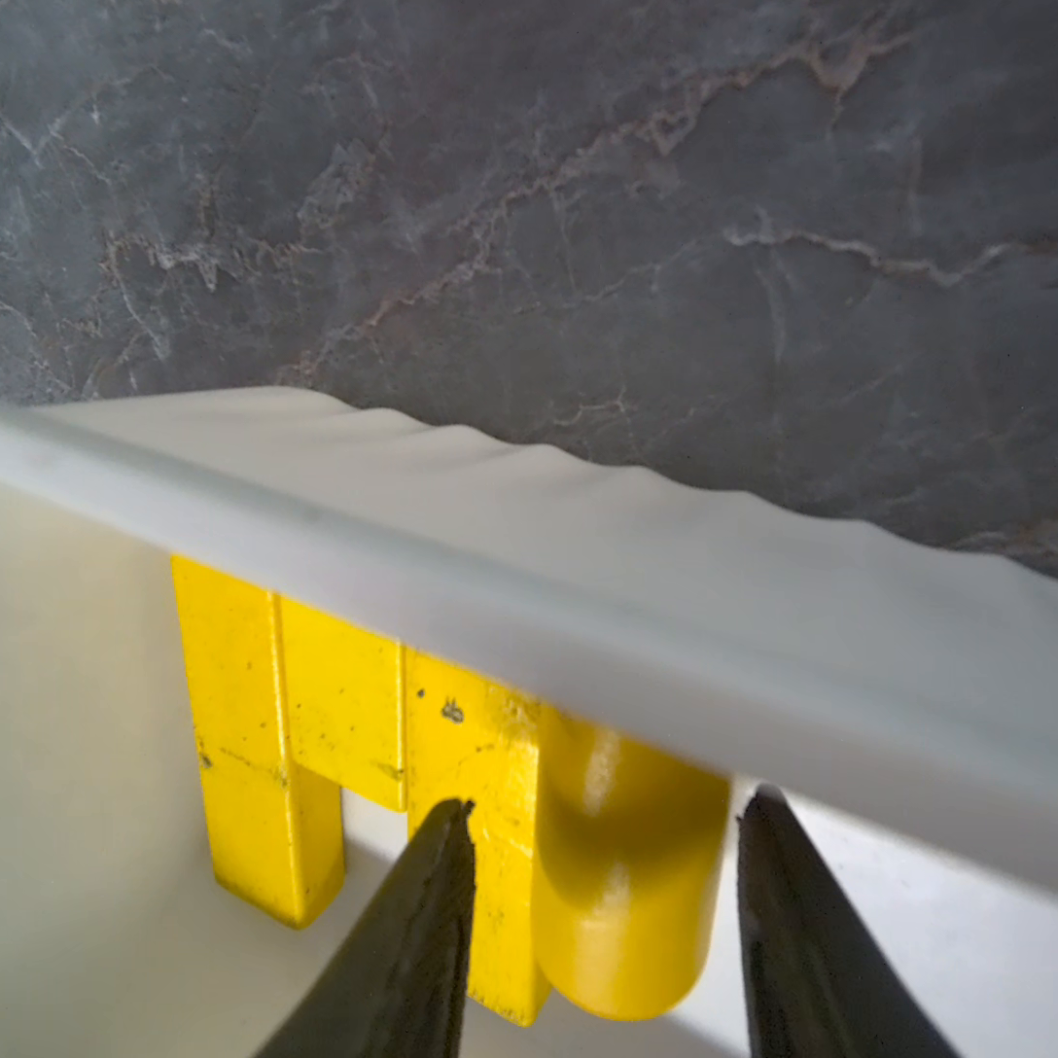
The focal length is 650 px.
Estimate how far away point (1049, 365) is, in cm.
8.1
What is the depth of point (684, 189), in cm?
9.4
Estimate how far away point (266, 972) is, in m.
0.16
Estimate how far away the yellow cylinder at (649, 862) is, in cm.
9.4
